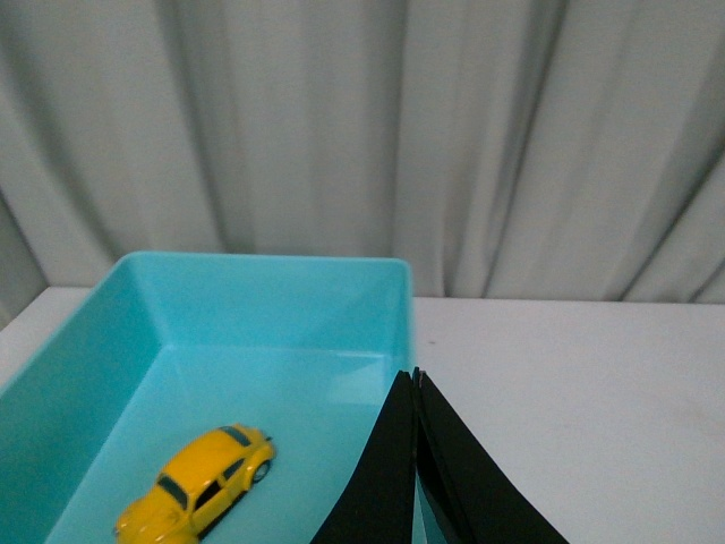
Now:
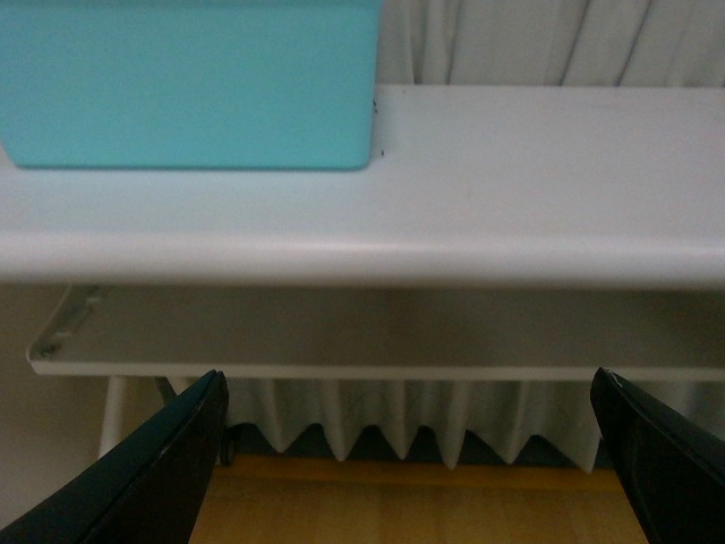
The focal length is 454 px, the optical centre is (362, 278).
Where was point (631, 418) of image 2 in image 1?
on the gripper
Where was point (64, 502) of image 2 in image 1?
on the gripper
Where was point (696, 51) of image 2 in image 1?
out of view
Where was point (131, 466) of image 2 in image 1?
on the gripper
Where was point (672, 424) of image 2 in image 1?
on the gripper
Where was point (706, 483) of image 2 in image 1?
on the gripper
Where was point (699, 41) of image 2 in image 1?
out of view
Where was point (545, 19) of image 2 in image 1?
out of view
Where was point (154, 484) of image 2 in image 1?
on the gripper
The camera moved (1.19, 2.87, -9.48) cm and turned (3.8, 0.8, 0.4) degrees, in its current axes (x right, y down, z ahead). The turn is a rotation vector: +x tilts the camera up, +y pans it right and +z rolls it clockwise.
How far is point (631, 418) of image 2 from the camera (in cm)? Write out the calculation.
In image 1: it moves with the camera, so can't triangulate
Depth by eye ≈ 8.5 cm
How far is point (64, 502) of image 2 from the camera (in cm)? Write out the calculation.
In image 1: it moves with the camera, so can't triangulate
Depth by eye ≈ 6.2 cm
